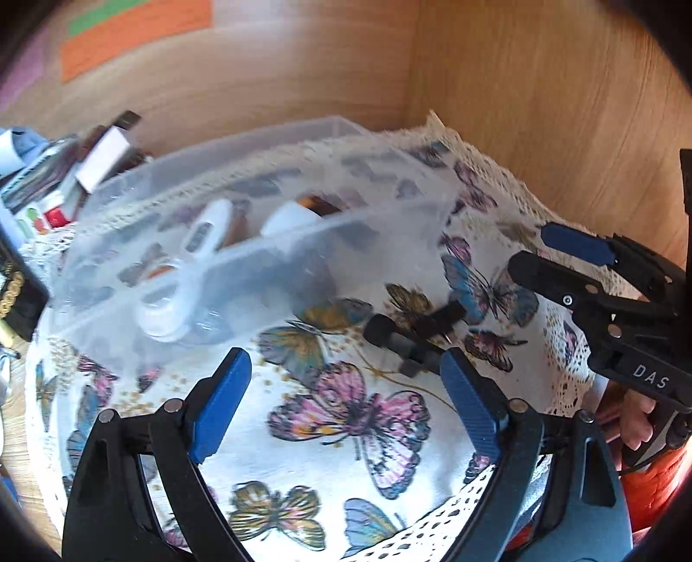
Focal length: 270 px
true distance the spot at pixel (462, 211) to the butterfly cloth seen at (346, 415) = 24 cm
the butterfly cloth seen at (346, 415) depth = 13 cm
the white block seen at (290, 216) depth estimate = 18 cm
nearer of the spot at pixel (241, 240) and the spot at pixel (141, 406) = the spot at pixel (141, 406)
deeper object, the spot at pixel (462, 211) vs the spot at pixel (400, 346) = the spot at pixel (462, 211)
